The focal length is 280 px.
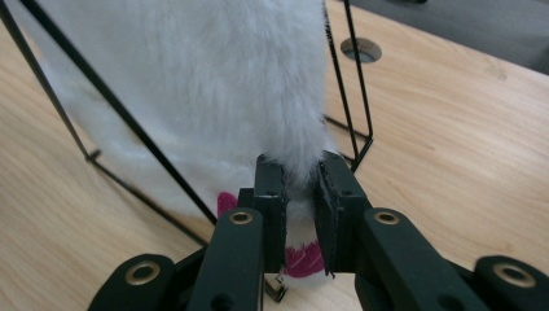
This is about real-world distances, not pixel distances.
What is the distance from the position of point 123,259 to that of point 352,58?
29.6cm

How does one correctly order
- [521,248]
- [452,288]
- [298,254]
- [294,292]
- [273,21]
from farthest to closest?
[521,248] > [294,292] > [298,254] > [273,21] > [452,288]

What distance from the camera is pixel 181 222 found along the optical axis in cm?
20.8

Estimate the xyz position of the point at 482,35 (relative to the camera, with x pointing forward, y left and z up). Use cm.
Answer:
(137.9, -102.9, 59.0)

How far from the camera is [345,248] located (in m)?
0.075

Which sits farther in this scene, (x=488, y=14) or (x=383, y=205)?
(x=488, y=14)

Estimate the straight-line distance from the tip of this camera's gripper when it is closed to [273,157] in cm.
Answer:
2.1

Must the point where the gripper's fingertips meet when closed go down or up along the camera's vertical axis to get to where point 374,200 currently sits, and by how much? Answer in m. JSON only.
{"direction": "down", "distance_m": 0.030}

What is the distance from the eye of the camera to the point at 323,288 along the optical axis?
0.187 metres

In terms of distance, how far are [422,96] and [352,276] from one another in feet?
0.669

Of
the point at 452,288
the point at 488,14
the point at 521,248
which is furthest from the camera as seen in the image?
the point at 488,14

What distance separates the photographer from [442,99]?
29.3 centimetres

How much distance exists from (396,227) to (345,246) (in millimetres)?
16

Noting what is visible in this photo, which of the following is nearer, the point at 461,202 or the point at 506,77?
the point at 461,202

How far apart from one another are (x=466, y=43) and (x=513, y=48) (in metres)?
0.213

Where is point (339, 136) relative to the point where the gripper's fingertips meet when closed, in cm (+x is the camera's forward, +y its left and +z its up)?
(14.8, -5.2, 2.4)

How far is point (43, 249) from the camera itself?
19.3 centimetres

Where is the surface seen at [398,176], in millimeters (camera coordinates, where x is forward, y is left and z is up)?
(238, -105, -18)

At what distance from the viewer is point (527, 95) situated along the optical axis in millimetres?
302

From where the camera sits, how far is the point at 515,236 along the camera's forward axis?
8.38 inches

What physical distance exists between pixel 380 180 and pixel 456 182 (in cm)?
6.6

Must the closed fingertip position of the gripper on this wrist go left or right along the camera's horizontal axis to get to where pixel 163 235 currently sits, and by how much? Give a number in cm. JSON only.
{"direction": "left", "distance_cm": 8.8}

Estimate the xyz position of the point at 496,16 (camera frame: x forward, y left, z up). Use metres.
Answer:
(1.481, -1.179, 0.736)

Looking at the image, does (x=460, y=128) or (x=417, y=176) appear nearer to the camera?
(x=417, y=176)

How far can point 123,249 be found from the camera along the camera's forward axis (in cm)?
19.6

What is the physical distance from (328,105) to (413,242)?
0.773 feet

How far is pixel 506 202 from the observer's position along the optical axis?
22.9 centimetres
